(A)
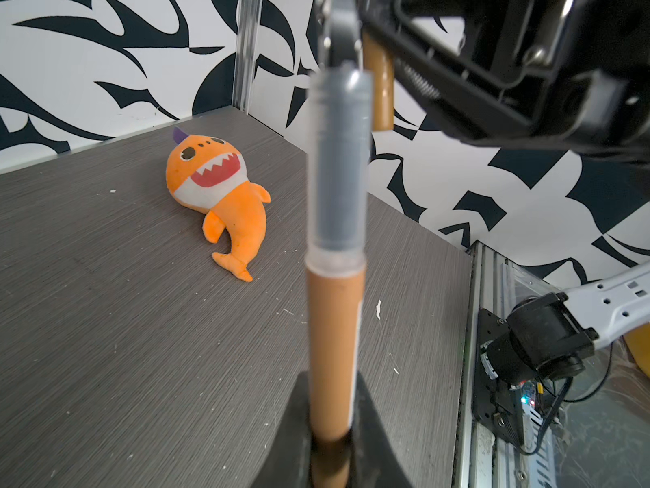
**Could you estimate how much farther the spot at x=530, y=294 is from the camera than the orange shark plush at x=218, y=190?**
about 0.198 metres

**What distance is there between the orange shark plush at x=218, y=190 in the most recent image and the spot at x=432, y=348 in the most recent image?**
about 0.402 metres

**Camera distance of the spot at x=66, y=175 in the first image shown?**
about 0.422 metres

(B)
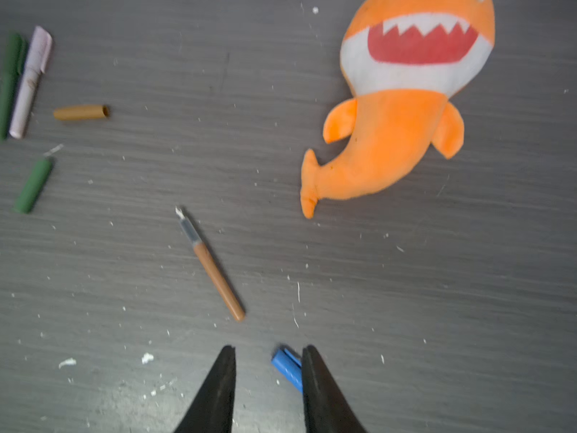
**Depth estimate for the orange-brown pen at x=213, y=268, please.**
about 0.231 metres

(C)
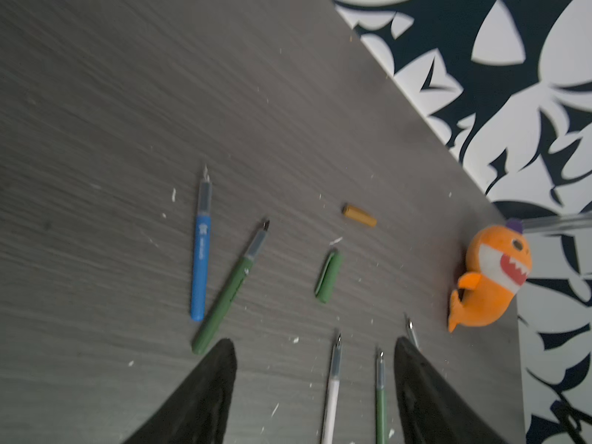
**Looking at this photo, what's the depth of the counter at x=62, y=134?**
about 0.184 metres

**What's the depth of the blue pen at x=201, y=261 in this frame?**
about 0.214 metres

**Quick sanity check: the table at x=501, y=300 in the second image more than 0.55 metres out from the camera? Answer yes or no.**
no

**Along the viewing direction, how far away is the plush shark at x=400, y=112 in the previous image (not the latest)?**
about 0.213 metres

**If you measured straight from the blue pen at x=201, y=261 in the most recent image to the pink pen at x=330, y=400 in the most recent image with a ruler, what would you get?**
about 0.200 metres

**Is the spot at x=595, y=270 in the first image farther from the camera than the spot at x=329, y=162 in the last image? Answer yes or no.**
yes

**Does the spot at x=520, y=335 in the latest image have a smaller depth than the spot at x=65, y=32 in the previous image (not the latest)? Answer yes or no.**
no

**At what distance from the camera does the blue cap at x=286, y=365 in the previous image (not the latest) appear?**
about 0.213 metres

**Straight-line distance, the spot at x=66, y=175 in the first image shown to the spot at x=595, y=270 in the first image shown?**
about 1.017 metres

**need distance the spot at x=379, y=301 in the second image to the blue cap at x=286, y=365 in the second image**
about 0.105 metres

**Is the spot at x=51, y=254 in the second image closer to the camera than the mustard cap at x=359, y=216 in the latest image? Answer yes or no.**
yes

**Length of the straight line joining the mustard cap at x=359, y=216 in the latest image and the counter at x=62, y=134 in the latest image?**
about 0.295 metres

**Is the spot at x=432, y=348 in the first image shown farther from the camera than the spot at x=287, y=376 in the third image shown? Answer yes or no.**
yes

